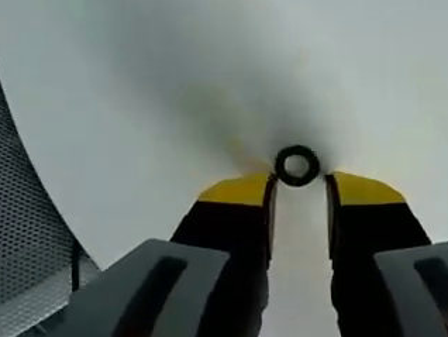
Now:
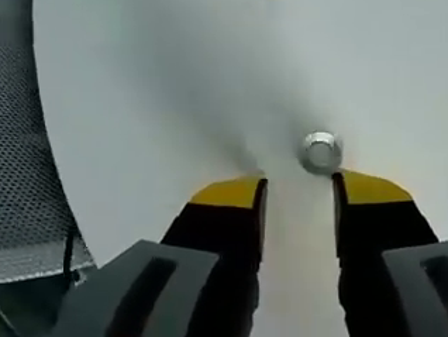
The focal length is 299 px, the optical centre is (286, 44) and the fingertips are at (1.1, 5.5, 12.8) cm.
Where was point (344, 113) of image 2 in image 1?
[328, 111]
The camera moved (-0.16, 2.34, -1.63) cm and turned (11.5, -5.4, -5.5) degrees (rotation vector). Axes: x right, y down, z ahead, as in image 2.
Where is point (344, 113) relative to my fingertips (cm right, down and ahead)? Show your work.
In image 1: (328, 111)
Lens distortion: small
Corrected for the turn = (328, 111) rotated by (-11.5, 5.4, 5.5) degrees = (351, 185)
Disparity in y = 185 − 113 = 72 px
Pixels from centre = 185 − 44 = 141 px
Depth = (focal length × move down − pixels from centre × move ahead) / disparity = (299 × 2.34 − 141 × (-1.63)) / 72 = (699.66 − (-229.83)) / 72 = 929.49 / 72 = 12.9 cm
Right of the camera ≈ 2.6 cm
Down from the camera ≈ 3.1 cm
Offset = (right, down, depth) − fingertips = (2.6, 3.1, 12.9) − (1.1, 5.5, 12.8) = (1.5, -2.4, 0.1) cm
Between the fingers? no
